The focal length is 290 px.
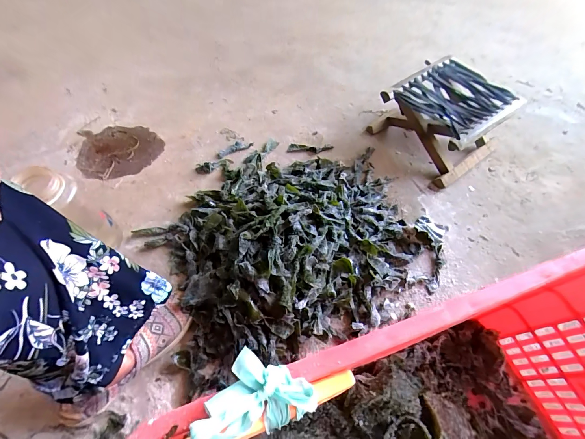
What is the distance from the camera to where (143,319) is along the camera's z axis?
1.413 ft

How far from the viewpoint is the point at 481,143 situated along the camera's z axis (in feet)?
2.461

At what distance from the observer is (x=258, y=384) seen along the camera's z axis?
0.692 ft

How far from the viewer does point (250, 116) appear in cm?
86.5

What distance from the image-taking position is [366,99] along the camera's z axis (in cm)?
85.6

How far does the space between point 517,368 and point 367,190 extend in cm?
40.7

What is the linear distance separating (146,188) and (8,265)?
1.521ft

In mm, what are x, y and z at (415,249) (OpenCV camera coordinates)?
(253, 62, 601)

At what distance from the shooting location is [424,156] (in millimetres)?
747

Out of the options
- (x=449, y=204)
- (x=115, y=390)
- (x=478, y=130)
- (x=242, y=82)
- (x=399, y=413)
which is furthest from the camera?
(x=242, y=82)

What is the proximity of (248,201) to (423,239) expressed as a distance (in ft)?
1.236

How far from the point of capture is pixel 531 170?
74.6 centimetres

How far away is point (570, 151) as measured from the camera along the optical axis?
0.785 m

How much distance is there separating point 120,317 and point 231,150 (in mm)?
458

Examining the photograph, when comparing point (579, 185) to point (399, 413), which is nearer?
point (399, 413)

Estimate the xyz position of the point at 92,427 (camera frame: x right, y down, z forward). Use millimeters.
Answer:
(-295, 306, 430)

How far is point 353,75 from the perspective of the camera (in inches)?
34.98

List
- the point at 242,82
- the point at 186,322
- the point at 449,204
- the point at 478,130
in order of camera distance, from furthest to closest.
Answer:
the point at 242,82 > the point at 449,204 > the point at 478,130 > the point at 186,322

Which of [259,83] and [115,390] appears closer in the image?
[115,390]

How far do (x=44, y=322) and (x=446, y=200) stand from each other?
733 mm

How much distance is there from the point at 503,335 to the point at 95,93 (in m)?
1.100

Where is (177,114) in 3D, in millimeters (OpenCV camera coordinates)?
(-324, -296, 824)

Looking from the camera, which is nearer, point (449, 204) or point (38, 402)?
point (38, 402)
